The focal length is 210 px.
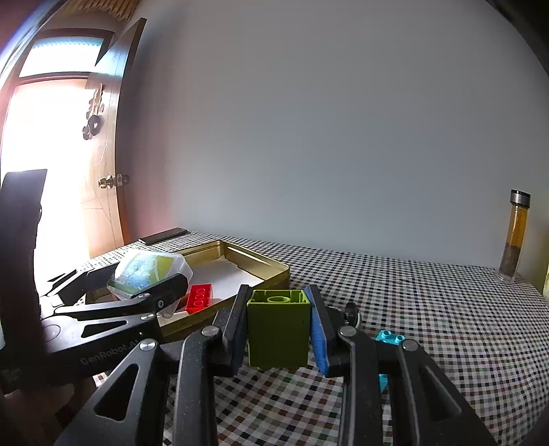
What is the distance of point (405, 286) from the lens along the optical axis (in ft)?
1.042

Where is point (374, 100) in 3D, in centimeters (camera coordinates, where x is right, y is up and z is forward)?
(22.1, 31.0, 37.0)

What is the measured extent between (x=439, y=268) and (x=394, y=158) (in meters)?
0.271

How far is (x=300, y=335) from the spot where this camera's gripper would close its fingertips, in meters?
0.036

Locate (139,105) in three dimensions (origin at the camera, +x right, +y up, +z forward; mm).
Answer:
(-656, 623, 699)

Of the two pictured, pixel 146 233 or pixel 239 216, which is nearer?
pixel 239 216

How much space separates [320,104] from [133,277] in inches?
19.74

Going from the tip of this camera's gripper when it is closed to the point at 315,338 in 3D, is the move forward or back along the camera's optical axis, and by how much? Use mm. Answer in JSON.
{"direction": "back", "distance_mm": 43}

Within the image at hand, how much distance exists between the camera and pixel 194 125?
1.951ft

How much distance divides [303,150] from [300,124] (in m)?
0.066

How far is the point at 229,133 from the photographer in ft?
1.805

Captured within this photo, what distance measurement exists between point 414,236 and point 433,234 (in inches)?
1.98

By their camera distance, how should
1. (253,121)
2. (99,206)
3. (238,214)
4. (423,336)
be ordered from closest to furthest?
1. (423,336)
2. (253,121)
3. (238,214)
4. (99,206)

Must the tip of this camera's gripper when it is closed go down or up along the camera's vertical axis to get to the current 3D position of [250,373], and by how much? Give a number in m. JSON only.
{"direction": "down", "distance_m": 0.099}

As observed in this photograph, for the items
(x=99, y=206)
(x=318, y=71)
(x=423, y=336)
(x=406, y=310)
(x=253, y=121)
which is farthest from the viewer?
(x=99, y=206)

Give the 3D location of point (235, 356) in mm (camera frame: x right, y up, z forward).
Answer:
(-16, -45, 69)

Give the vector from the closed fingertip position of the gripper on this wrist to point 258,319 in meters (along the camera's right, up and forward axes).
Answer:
(-0.010, -0.005, -0.031)

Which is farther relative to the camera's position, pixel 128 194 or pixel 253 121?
pixel 128 194

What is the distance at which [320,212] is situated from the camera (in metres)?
0.501

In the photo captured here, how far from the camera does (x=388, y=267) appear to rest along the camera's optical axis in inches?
15.63

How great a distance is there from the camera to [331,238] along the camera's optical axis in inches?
19.94

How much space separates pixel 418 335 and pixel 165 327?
29.0 centimetres

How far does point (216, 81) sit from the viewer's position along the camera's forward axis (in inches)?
20.47

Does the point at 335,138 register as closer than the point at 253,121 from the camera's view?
Yes

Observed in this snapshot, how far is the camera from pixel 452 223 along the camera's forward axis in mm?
365

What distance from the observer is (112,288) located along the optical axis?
0.140 m

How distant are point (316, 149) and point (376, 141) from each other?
144mm
